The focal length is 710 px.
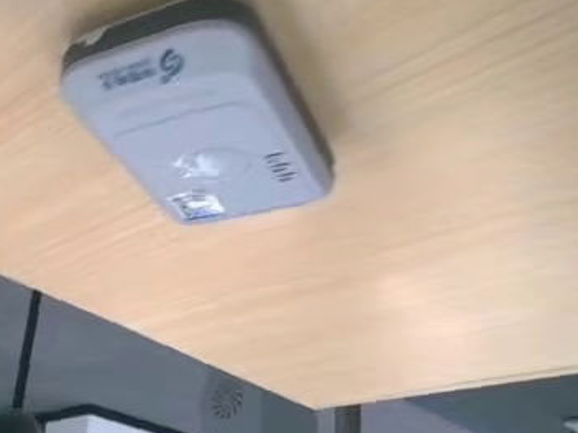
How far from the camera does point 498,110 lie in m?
0.32

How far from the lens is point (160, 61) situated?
0.26 m

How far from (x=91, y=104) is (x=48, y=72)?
1.26 inches

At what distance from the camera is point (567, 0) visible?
276 mm

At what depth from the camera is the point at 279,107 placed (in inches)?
10.91

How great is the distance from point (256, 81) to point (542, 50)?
0.11 meters

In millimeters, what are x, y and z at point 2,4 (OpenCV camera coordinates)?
(-105, -80, 255)

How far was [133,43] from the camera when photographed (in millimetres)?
253

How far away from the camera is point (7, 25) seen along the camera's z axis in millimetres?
264

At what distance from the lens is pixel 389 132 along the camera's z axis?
33.3 centimetres

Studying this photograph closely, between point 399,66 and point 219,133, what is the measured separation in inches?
2.90

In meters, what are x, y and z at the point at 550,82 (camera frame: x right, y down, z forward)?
(0.098, -0.050, 0.310)

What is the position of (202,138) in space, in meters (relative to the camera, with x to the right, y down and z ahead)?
(-0.035, -0.031, 0.287)

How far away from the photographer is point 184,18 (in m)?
0.25

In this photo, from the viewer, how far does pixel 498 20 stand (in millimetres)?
280

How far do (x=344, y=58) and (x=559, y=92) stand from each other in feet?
0.29
